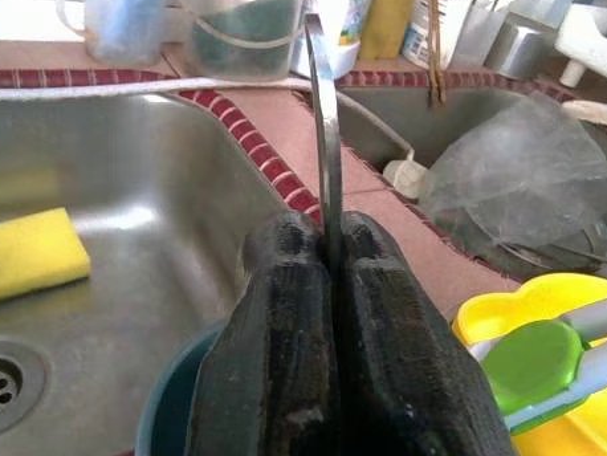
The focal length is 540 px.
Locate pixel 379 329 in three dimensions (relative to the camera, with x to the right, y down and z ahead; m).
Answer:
(0.009, 0.012, 0.066)

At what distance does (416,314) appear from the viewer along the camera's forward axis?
0.07 metres

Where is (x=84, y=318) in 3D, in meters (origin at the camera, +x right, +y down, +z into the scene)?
(-0.182, 0.075, 0.436)

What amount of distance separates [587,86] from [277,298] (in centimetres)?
78.1

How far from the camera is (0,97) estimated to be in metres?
0.38

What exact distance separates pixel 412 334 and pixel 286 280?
1.8cm

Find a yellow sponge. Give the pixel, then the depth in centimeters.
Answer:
(21, 256), 43.4 centimeters

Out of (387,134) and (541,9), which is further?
(541,9)

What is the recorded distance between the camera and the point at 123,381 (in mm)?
404

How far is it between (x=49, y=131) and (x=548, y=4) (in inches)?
24.38

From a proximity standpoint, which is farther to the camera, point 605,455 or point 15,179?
point 15,179

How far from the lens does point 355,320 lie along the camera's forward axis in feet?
0.23

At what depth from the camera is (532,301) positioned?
23.4 centimetres

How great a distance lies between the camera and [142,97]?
0.44 m

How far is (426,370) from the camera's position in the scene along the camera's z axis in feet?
0.20

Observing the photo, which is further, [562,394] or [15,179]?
[15,179]

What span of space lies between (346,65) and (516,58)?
0.29 metres

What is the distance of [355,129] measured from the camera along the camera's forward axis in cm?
60.2
